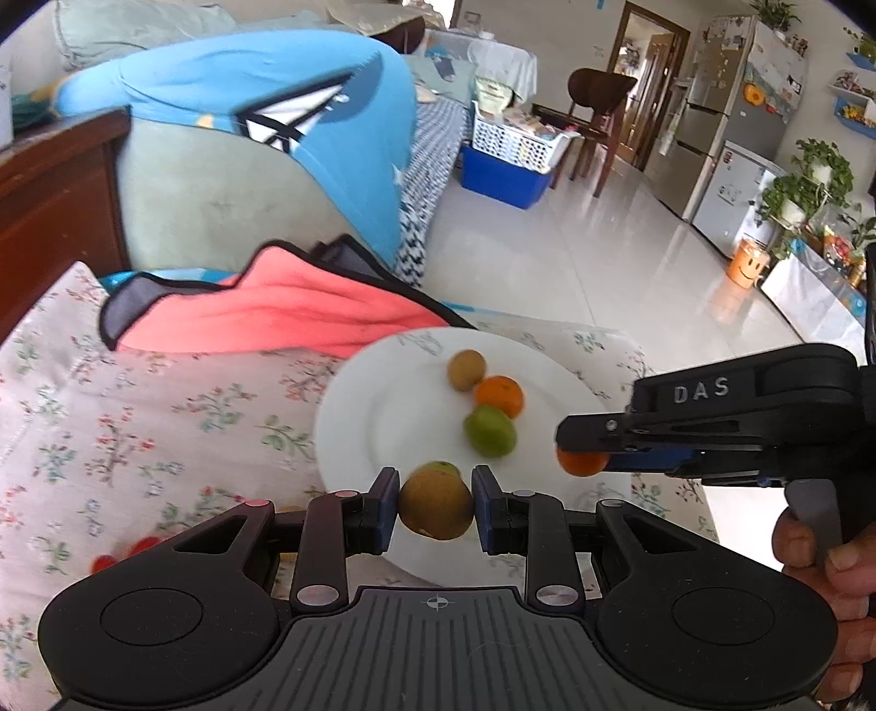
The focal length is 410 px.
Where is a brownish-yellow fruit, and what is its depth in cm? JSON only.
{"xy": [466, 368], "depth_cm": 27.7}
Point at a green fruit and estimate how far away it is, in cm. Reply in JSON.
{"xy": [491, 430], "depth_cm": 24.0}
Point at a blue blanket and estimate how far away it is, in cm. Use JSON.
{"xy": [333, 99], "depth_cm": 26.6}
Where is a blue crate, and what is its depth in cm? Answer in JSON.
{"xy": [488, 176], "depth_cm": 158.7}
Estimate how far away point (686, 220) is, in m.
2.375
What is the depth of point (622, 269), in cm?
139.8
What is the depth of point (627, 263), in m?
1.459
